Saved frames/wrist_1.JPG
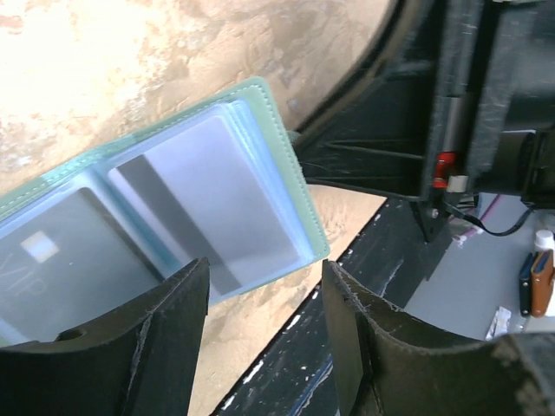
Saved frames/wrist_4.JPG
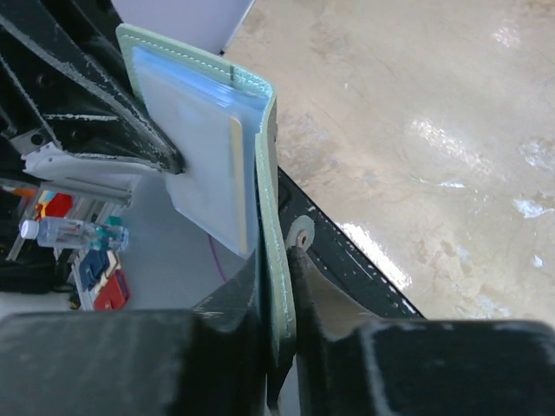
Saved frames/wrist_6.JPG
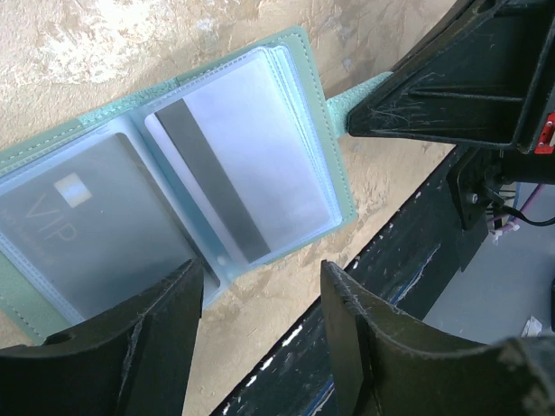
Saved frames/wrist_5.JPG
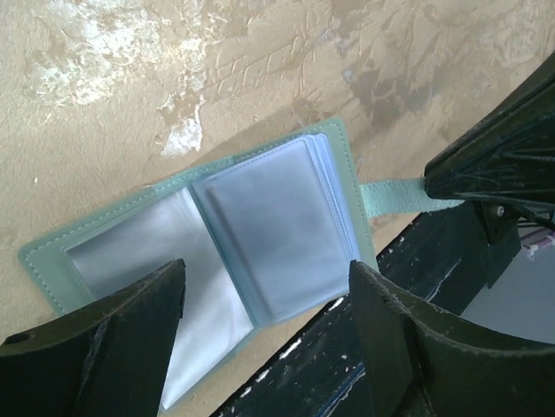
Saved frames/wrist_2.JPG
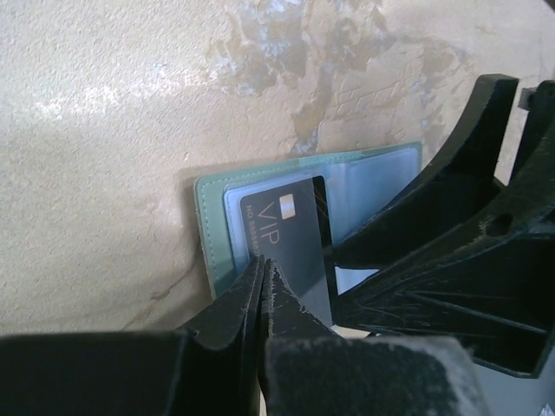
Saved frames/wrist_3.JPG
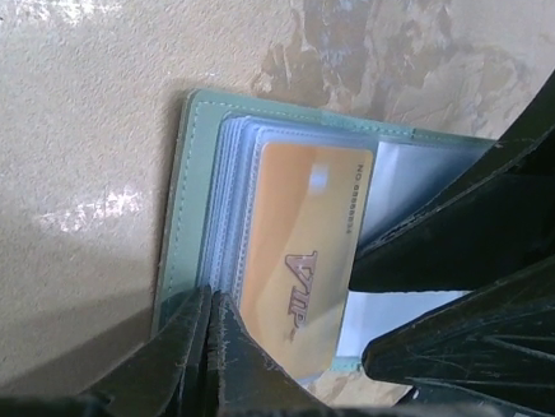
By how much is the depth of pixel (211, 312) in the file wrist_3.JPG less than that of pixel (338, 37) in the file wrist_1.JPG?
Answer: 10.7 cm
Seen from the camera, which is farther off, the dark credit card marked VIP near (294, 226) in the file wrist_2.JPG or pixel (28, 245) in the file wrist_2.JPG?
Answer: The dark credit card marked VIP near (294, 226) in the file wrist_2.JPG
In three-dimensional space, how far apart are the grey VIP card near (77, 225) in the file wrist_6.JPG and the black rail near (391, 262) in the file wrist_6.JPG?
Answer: Around 22.8 cm
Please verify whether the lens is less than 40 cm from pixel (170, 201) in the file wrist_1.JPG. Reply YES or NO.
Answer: YES
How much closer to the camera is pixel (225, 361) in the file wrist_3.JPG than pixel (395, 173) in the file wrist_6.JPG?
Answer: 18.3 cm
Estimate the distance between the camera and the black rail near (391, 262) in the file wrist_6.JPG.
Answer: Around 28.2 cm
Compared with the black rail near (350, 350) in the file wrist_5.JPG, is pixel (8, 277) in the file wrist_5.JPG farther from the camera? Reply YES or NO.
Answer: NO
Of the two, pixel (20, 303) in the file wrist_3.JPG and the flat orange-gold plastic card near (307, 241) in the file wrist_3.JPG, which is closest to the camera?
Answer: Pixel (20, 303) in the file wrist_3.JPG
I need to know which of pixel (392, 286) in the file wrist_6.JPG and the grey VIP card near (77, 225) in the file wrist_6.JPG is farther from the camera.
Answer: Pixel (392, 286) in the file wrist_6.JPG
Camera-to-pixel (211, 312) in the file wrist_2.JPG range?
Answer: Around 8.7 cm
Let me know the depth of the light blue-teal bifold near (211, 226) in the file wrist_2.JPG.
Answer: Around 14.1 cm
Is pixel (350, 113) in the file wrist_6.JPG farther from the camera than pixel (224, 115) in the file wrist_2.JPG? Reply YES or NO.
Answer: YES
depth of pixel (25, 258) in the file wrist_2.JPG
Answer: Around 11.2 cm
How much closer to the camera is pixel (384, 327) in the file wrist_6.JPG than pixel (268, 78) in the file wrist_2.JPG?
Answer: 7.8 cm
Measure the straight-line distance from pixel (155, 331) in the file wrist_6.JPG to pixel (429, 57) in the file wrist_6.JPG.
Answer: Around 15.8 cm
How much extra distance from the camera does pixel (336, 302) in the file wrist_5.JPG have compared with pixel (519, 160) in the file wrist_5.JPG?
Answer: Around 9.0 cm
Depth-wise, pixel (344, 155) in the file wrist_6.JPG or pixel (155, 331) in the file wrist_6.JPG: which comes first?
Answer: Pixel (155, 331) in the file wrist_6.JPG
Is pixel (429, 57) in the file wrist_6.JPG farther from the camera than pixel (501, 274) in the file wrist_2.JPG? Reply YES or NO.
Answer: YES
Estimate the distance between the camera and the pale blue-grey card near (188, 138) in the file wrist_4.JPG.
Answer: Around 14.3 cm
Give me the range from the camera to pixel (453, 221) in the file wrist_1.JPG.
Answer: Around 38.2 cm
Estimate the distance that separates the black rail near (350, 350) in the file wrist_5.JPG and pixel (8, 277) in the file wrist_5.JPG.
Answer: Around 20.8 cm
